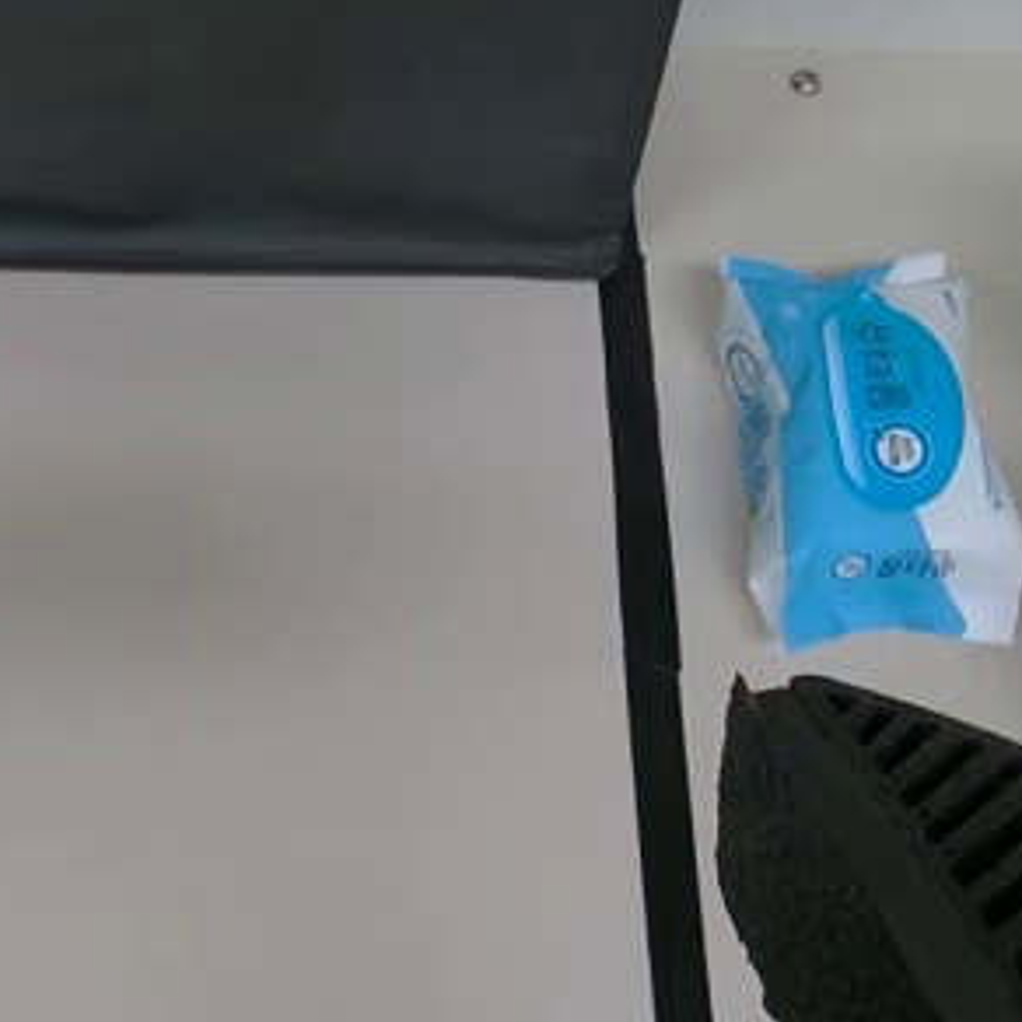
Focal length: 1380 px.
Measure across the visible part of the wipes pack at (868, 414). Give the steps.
Real size ≈ 12.5 cm
Endpoints: (850, 276), (897, 626)
Size in the image = √((897 - 850)² + (626 - 276)²) = 353 px
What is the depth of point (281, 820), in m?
0.45
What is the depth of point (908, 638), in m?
0.48
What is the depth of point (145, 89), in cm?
46.3
